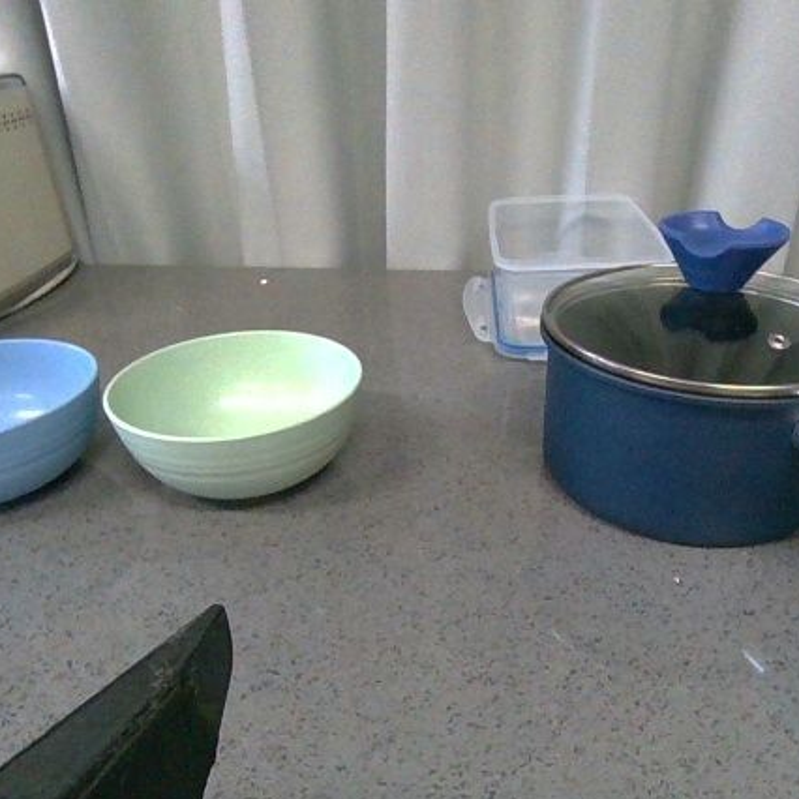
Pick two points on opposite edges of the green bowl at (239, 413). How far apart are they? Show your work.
Physical size ~ 12.3 cm
Edges: (107, 414), (353, 414)
Size in the image = 353 - 107 = 246 px
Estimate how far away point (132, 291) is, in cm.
69.4
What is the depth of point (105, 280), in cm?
72.5
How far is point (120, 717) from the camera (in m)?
0.075
